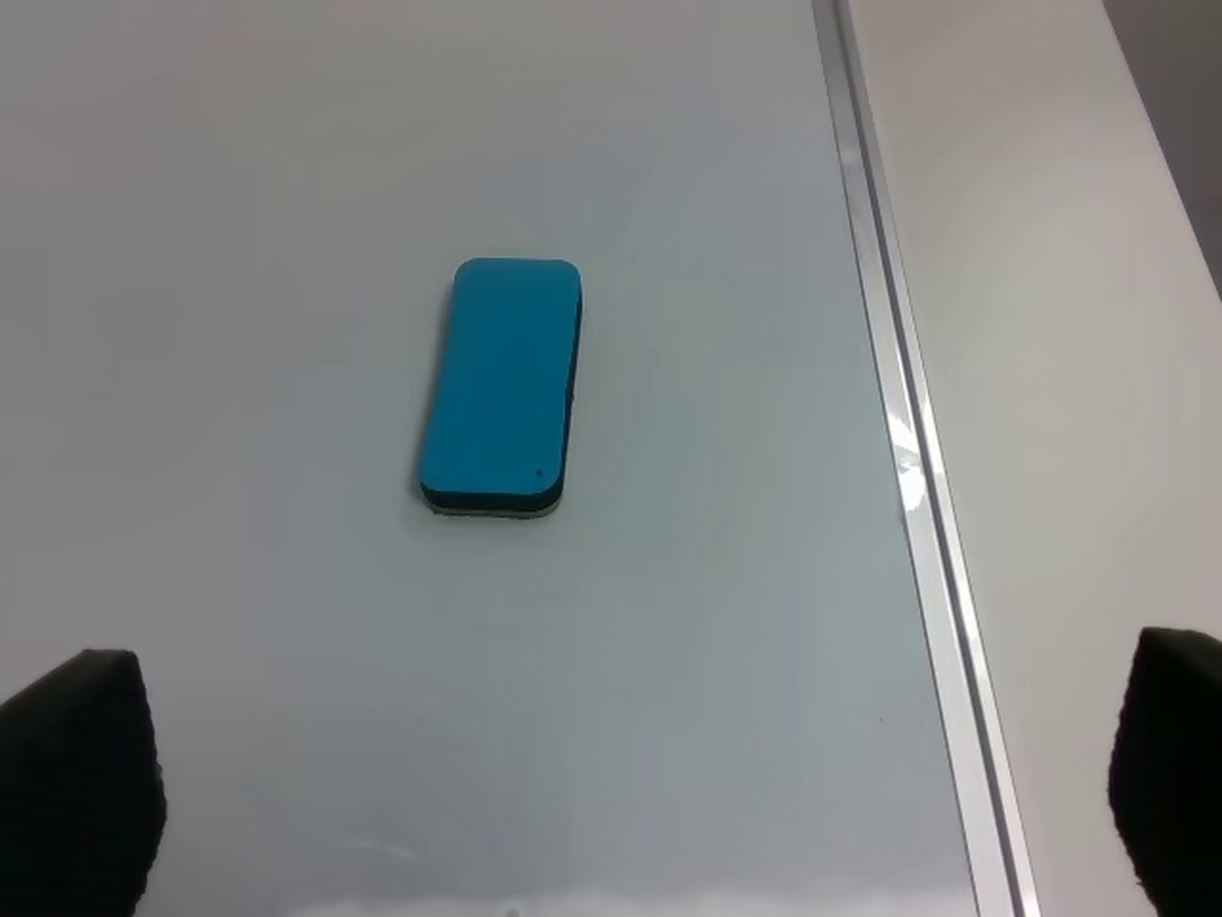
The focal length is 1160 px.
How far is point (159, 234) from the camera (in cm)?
48.7
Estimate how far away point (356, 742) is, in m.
0.377
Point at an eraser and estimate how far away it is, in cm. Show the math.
Pixel: (499, 386)
Endpoints: (434, 379), (573, 395)
Apparent span = √((573 - 434)² + (395 - 379)²) = 140 px
Physical span ≈ 5.2 cm
Distance from the camera = focal length × physical span / apparent span = 1160 × 5.2 / 140 = 43.1 cm
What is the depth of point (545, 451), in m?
0.413
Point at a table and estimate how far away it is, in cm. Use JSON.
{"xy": [1072, 381], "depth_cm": 46.0}
